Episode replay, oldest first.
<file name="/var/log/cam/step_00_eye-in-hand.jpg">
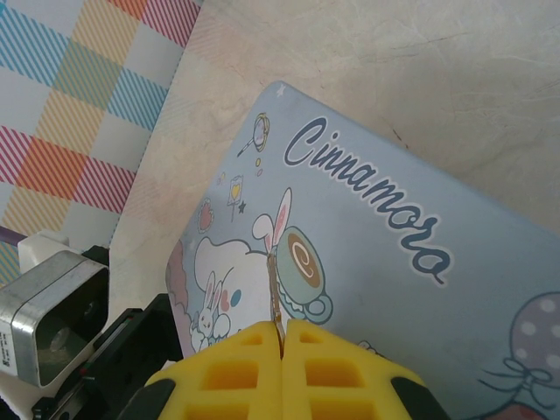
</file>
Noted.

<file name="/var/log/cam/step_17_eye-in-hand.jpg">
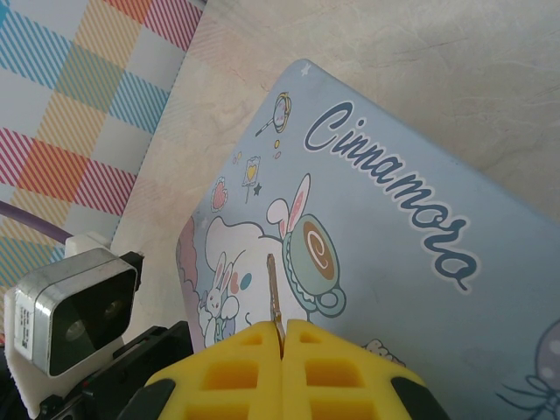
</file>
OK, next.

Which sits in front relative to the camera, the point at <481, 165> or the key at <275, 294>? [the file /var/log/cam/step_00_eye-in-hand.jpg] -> The key at <275, 294>.
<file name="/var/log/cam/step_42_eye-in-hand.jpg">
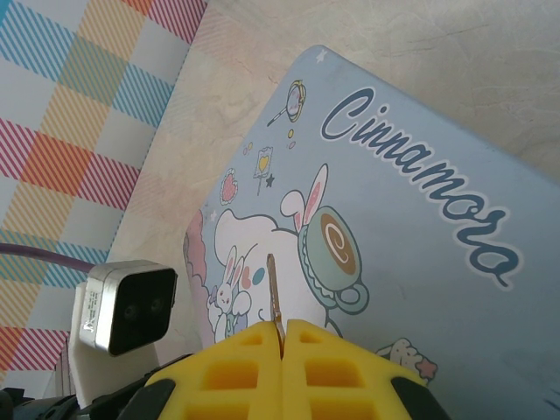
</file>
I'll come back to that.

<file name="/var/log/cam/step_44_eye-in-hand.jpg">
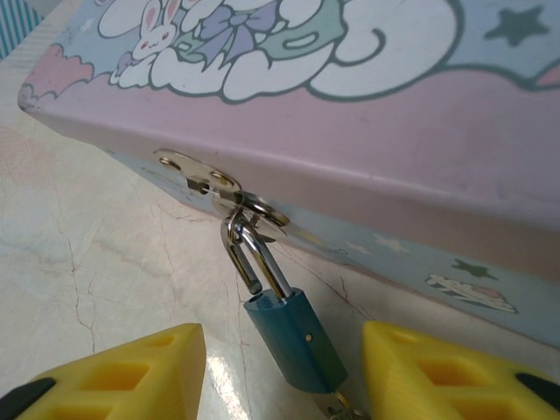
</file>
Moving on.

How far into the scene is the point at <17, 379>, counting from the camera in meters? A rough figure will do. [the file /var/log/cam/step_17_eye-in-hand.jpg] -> 0.15 metres.
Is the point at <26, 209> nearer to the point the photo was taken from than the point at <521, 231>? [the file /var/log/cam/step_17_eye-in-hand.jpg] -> No.
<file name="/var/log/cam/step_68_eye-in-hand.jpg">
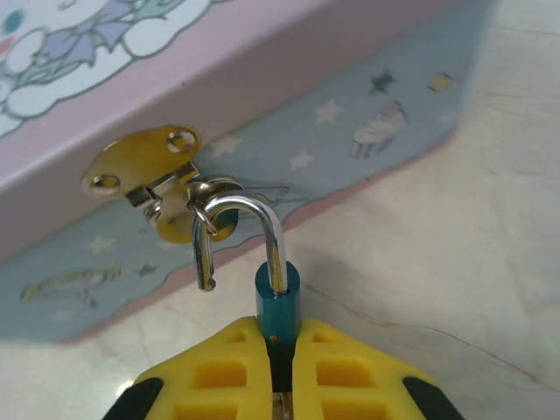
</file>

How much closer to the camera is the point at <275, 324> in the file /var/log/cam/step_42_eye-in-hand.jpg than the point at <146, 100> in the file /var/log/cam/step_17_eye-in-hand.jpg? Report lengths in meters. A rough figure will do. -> 0.57 metres.
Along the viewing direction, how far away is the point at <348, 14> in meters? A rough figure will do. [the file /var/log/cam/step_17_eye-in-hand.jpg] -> 0.27 metres.
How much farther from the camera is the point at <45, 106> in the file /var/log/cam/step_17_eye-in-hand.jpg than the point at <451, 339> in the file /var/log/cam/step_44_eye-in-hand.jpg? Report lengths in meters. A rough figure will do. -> 0.48 metres.
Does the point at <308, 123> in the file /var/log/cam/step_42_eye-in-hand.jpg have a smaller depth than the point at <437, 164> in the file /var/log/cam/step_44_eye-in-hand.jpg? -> No.
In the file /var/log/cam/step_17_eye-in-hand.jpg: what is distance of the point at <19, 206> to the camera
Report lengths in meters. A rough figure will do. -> 0.59 metres.
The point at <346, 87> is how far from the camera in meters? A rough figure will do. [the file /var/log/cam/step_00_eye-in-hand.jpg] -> 0.24 metres.
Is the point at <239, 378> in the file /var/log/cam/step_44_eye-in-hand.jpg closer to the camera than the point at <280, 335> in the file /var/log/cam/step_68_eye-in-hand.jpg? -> No.
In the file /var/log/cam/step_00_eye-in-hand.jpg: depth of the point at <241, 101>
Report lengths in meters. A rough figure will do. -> 0.37 metres.
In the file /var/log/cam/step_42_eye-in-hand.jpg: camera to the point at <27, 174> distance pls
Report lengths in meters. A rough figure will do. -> 0.58 metres.
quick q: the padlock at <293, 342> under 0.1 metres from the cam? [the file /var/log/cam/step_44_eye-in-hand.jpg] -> Yes.
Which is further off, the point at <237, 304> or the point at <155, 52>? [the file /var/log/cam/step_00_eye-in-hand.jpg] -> The point at <155, 52>.
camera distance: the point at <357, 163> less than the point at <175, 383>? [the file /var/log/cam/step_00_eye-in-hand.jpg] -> No.
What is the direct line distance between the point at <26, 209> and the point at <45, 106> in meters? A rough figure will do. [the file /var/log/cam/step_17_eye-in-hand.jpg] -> 0.18 metres.
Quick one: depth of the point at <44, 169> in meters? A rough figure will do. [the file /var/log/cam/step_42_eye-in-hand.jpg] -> 0.59 metres.
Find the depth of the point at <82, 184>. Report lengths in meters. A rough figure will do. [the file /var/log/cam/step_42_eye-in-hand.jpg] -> 0.63 metres.
